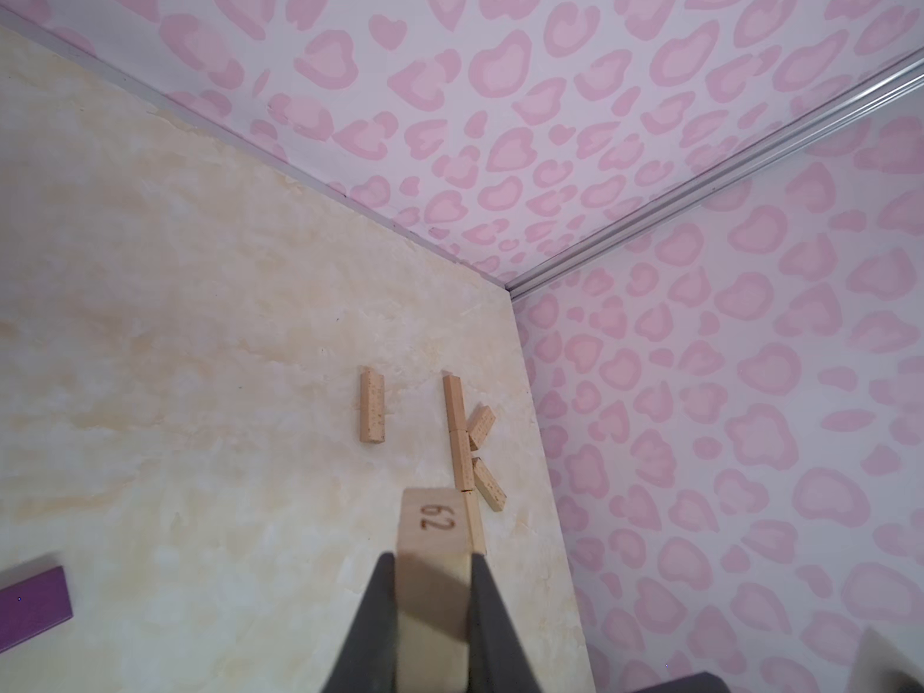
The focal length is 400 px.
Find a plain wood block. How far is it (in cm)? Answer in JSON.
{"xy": [370, 378], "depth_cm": 46.3}
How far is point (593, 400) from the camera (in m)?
0.745
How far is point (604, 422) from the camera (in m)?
0.725
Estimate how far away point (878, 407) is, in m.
0.504
